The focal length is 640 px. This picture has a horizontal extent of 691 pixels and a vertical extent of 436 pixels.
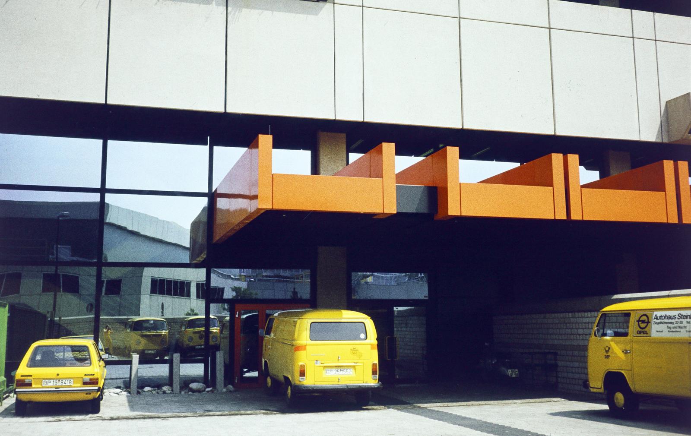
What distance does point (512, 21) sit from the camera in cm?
1797

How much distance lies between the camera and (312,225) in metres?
13.8

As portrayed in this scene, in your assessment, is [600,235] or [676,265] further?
[676,265]

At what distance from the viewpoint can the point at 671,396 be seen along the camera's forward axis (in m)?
10.1

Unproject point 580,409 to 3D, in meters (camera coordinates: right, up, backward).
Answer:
(4.60, -3.75, -12.59)

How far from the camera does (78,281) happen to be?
1573 centimetres

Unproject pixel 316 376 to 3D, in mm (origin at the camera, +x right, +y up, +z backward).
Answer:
(-549, -2981, -12094)

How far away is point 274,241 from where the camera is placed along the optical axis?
16.4m

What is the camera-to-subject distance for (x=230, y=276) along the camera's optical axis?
16.8 metres

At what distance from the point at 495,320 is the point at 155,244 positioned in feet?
32.0

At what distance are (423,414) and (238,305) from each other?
6.42 meters

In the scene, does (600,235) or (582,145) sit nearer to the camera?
(600,235)

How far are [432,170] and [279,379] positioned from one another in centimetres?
542

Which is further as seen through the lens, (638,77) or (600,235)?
(638,77)

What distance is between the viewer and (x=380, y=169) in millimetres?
12375

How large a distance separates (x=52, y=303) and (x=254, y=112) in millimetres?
6725

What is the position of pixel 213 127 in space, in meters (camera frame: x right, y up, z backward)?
(-3.45, 2.36, -16.81)

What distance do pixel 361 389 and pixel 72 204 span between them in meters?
8.82

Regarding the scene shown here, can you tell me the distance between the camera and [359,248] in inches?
706

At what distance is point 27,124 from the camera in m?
16.2

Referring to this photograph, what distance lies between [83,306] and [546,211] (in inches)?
434
